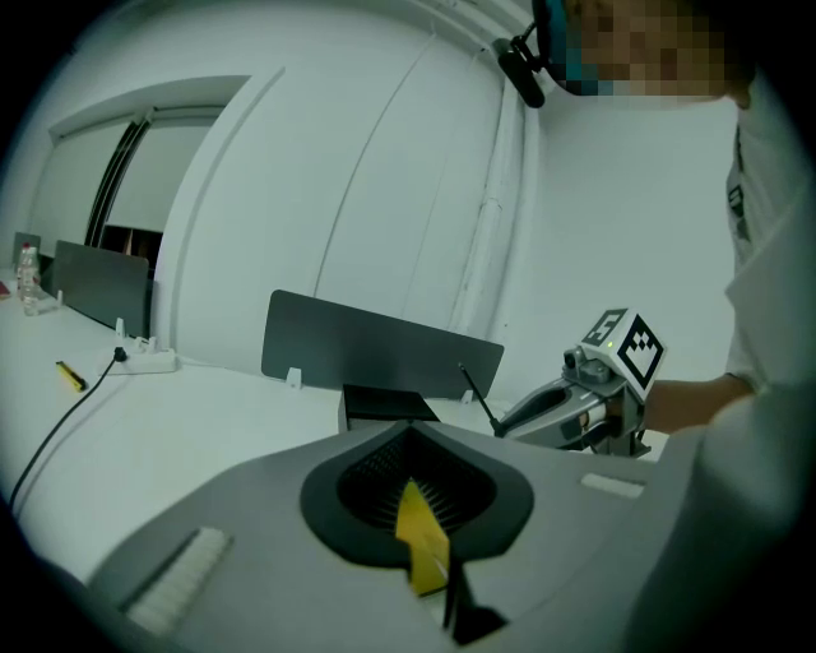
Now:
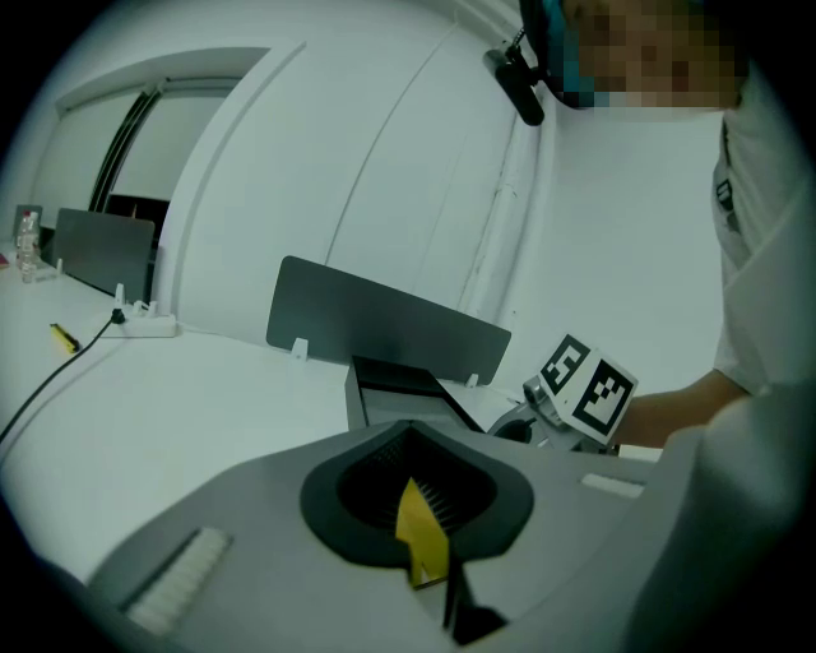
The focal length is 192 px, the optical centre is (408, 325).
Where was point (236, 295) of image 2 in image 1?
[231, 326]
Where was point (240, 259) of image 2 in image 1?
[232, 291]
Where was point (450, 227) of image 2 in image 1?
[437, 246]
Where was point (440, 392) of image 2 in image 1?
[430, 416]
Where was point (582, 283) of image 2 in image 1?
[573, 291]
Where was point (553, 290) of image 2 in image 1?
[545, 299]
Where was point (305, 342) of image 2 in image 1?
[298, 371]
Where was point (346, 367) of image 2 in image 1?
[339, 393]
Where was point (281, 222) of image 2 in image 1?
[269, 253]
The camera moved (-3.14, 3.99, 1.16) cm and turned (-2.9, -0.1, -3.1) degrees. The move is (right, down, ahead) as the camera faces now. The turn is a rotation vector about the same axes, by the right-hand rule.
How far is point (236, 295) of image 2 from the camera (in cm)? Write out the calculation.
Same point in image 1: (231, 326)
Lens distortion: too large to triangulate
Estimated depth ≈ 46.8 cm
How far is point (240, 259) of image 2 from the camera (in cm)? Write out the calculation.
Same point in image 1: (232, 291)
Lens distortion: too large to triangulate
Estimated depth ≈ 44.9 cm
